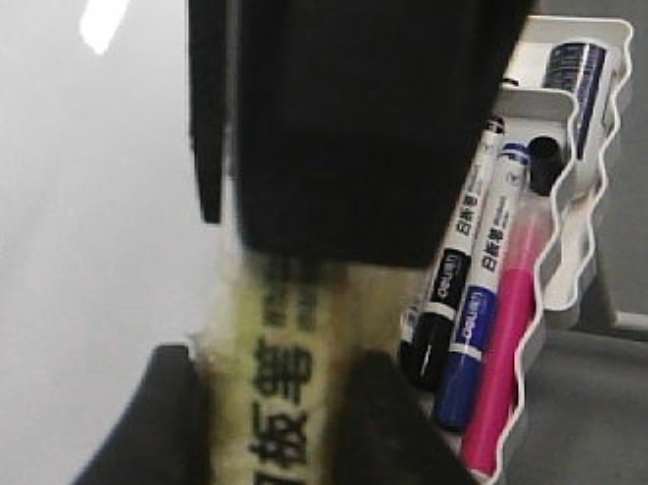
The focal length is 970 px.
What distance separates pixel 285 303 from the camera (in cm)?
11.0

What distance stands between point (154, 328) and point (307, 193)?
0.19 m

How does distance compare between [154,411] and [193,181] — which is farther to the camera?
[193,181]

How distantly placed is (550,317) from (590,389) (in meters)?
0.76

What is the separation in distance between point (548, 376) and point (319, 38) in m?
1.22

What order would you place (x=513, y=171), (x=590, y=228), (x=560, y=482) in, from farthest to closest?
(x=560, y=482)
(x=590, y=228)
(x=513, y=171)

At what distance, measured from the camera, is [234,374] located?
0.11m

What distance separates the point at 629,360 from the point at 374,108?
3.988 feet

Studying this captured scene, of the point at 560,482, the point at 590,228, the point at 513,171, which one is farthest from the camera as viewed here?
the point at 560,482

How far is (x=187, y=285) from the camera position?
0.29 metres

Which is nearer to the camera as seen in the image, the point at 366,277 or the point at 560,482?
the point at 366,277

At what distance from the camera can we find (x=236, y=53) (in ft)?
0.32

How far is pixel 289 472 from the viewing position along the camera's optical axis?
11.0 centimetres

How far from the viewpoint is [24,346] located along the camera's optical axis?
0.858 feet

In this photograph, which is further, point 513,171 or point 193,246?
point 513,171

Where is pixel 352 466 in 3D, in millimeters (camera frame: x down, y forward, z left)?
(23, 103, -3)

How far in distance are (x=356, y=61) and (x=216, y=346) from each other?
3.7 centimetres

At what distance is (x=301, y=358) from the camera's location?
111mm

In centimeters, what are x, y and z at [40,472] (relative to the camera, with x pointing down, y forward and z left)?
(5.9, 25.7, 7.4)

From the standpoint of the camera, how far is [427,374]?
1.457 feet

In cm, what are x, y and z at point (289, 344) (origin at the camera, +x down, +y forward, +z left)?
(1.1, 11.0, 0.4)

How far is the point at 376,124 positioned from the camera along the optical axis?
3.90 inches

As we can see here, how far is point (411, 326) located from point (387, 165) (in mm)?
358
